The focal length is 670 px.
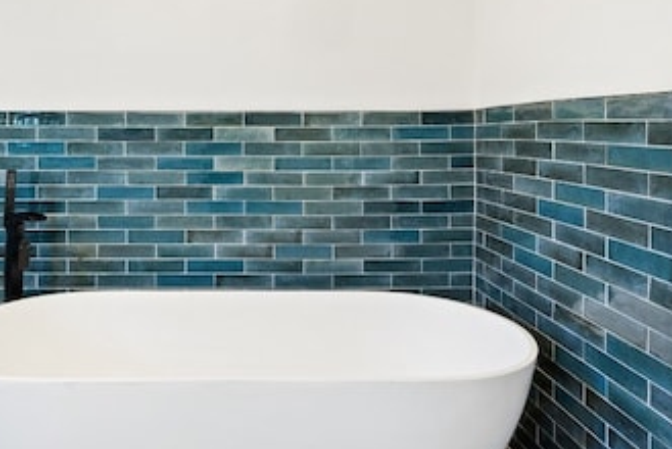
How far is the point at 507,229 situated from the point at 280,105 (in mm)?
982

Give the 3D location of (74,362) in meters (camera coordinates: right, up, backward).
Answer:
(-0.97, -0.51, -2.44)

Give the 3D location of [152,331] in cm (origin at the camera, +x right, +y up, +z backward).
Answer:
(-70, -40, -251)

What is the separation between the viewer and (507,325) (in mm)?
2202

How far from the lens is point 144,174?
2.65 meters

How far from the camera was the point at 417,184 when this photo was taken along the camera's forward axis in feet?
9.25

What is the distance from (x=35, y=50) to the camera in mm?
2530

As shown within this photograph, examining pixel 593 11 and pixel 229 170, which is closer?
pixel 593 11

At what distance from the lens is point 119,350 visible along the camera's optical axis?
2485 mm

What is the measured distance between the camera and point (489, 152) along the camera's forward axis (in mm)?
2678

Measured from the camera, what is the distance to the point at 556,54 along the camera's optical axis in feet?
6.89

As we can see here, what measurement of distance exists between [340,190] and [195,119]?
0.66m

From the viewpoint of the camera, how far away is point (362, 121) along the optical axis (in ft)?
9.02

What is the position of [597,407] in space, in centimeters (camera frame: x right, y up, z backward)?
(68, -48, -198)

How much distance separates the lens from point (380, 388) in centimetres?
168

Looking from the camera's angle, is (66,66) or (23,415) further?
(66,66)

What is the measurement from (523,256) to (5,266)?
1.93 metres

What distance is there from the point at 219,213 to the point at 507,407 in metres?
1.35

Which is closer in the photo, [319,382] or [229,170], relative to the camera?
[319,382]

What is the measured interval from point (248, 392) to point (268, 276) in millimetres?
1166

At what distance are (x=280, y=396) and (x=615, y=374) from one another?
34.1 inches
